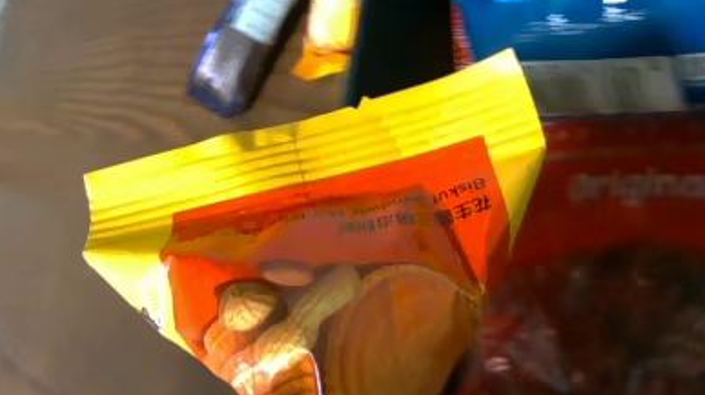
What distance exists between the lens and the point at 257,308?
71mm

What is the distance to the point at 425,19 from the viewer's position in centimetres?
15.3

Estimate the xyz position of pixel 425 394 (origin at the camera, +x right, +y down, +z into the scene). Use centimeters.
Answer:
(0.8, 2.3, 7.0)

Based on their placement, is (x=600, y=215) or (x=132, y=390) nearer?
(x=600, y=215)

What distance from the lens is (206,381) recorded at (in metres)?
0.290

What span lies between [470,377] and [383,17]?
0.092m

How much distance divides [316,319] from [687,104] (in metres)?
0.089

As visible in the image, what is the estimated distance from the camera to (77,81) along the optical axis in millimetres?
485

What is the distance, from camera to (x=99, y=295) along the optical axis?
38.7cm

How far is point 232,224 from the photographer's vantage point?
8.0 cm

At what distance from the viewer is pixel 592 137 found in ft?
0.444

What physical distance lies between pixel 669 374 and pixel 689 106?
2.10 inches

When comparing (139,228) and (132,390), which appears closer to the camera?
(139,228)

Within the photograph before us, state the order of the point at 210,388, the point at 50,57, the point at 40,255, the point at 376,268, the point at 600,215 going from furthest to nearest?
the point at 50,57 > the point at 40,255 > the point at 210,388 > the point at 600,215 > the point at 376,268

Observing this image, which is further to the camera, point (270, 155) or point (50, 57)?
point (50, 57)

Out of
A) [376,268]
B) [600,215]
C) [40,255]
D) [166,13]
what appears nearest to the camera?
[376,268]

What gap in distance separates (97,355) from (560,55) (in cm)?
35.2

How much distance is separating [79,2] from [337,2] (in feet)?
1.288

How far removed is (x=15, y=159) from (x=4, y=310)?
5.87 inches

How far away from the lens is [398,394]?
68mm

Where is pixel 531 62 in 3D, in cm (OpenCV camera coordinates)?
(3.7, -2.8, 12.2)

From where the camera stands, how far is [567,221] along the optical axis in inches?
5.33

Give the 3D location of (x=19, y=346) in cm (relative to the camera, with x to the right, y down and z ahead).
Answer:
(-27.0, 12.1, 47.3)
